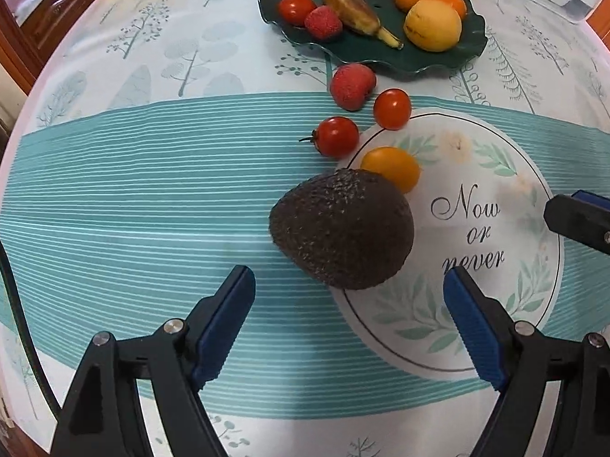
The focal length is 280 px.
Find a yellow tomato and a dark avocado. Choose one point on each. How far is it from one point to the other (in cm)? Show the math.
Yellow tomato: at (391, 168), depth ≈ 16.3 cm
Dark avocado: at (343, 228), depth ≈ 11.9 cm
Gap in the image plane ≈ 4.1 cm
Depth gap = 16.3 - 11.9 = 4.4 cm
Straight-line distance = √(gap in the image plane² + depth gap²) = √(4.1² + 4.4²) = 6.0 cm
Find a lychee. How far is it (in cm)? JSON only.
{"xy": [351, 86], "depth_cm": 18.1}
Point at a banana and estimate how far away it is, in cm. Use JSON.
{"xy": [348, 3], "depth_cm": 20.4}
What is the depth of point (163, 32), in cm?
22.4
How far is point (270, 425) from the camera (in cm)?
12.3
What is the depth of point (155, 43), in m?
0.218
